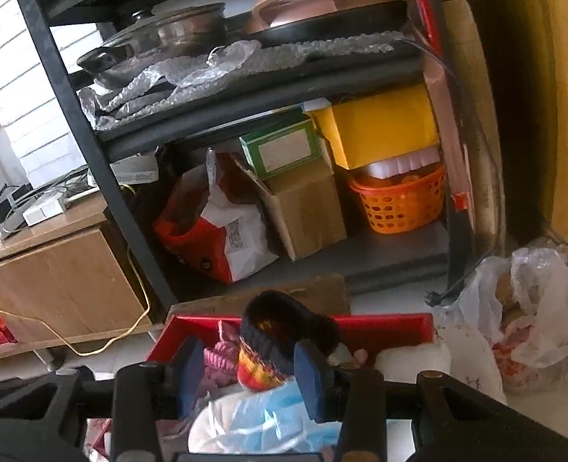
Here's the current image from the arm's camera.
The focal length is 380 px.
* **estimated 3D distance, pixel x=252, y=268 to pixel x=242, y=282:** 35 mm
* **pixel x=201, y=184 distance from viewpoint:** 768 mm
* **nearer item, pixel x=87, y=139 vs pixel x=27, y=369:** pixel x=87, y=139
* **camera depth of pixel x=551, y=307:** 437 mm
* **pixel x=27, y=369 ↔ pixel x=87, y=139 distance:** 759 mm
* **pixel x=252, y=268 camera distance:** 756 mm
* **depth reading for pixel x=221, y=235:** 715 mm
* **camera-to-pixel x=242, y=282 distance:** 746 mm
